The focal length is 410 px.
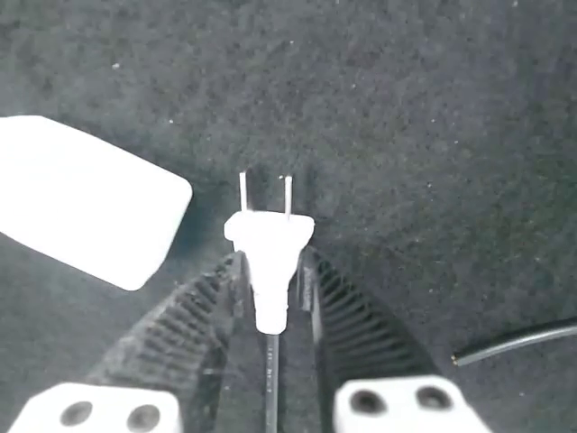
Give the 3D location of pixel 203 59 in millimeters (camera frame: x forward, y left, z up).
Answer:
(110, 21, 40)

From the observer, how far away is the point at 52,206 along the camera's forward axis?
10.7cm

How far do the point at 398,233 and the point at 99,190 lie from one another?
0.283 ft

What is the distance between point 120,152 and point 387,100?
0.076 meters

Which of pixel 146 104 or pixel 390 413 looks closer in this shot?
pixel 390 413

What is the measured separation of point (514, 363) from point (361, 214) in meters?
0.075

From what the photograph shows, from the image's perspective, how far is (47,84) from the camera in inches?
4.39

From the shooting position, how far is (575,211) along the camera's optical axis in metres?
0.123

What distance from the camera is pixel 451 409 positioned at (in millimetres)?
74

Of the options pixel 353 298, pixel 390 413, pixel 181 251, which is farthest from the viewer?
pixel 181 251

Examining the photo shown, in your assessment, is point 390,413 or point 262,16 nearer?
point 390,413

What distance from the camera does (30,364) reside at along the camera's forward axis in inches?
5.43

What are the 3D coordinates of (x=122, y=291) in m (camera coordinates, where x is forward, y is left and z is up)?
(0.130, 0.051, -0.026)

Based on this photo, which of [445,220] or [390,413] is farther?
[445,220]

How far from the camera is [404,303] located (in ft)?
0.431

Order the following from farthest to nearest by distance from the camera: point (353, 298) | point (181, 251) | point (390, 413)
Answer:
point (181, 251) → point (353, 298) → point (390, 413)

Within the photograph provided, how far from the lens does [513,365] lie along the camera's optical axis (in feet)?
0.453

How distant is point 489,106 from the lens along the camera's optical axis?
0.114m

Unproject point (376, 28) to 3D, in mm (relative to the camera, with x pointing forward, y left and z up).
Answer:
(108, -24, 48)

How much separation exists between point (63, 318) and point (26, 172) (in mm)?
52

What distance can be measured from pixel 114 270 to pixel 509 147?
0.114 metres

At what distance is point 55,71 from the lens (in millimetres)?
111

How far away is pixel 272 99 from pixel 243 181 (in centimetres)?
2.4
